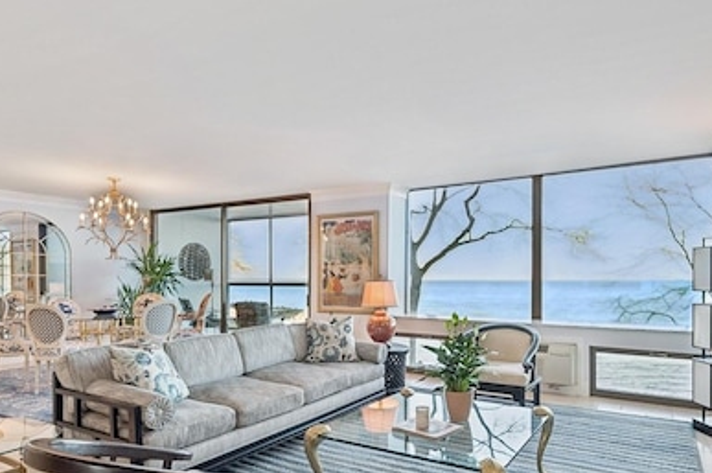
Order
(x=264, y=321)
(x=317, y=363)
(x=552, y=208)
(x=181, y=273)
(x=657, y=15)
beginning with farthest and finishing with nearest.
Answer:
(x=181, y=273)
(x=264, y=321)
(x=552, y=208)
(x=317, y=363)
(x=657, y=15)

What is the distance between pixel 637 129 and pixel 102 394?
4.18 metres

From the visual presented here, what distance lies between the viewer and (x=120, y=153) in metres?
5.05

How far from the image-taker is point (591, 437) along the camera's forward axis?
3513mm

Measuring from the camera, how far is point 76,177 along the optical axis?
6.17 metres

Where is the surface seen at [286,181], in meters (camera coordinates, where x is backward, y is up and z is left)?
(-6.31, 0.65, 0.83)

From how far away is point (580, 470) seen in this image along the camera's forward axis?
2911mm

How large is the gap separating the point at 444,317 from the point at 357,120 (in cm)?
295

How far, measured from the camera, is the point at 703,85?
9.73 feet

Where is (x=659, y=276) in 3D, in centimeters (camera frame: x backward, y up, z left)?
(-488, -43, -317)

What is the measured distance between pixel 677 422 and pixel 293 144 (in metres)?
4.08

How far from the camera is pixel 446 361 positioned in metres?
2.87

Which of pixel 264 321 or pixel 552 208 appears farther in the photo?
pixel 264 321

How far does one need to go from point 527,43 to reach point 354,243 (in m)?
4.23

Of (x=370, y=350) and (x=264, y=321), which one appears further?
(x=264, y=321)

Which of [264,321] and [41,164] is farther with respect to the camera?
[264,321]

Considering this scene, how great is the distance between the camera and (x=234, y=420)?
3.03m

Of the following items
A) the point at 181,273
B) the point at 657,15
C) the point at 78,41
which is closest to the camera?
the point at 657,15

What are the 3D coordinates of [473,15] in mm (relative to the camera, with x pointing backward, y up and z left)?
(-2316, 990, -545)

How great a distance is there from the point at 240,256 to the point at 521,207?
4.51m

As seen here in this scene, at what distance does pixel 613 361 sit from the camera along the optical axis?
4.74 meters

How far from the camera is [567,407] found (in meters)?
4.35

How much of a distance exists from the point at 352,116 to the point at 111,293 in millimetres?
6358
